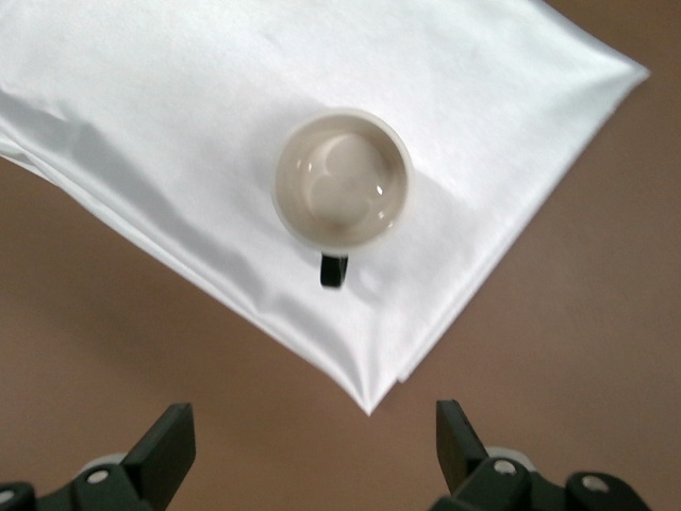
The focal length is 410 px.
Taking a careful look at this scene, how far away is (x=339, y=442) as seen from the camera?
1.276 ft

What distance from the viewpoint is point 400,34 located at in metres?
0.330

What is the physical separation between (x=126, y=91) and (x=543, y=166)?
357 mm

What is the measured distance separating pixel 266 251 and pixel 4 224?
0.253 m

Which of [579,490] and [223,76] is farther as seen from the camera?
[223,76]

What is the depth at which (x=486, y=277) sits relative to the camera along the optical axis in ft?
1.164

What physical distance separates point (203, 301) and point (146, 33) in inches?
9.28

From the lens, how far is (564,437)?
37.0 centimetres

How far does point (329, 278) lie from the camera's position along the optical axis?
310mm

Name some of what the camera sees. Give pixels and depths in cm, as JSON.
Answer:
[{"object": "mug", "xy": [343, 181], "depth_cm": 34.9}]

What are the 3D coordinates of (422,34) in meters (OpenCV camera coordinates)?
(0.064, -0.178, 0.328)

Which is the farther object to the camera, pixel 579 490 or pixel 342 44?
pixel 342 44

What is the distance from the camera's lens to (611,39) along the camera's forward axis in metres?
0.318

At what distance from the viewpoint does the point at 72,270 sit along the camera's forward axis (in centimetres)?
38.5

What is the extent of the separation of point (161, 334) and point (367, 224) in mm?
221

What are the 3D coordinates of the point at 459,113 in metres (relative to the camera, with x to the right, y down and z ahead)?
(0.095, -0.117, 0.334)

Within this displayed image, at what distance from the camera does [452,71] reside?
0.330 m

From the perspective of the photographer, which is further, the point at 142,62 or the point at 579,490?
the point at 142,62
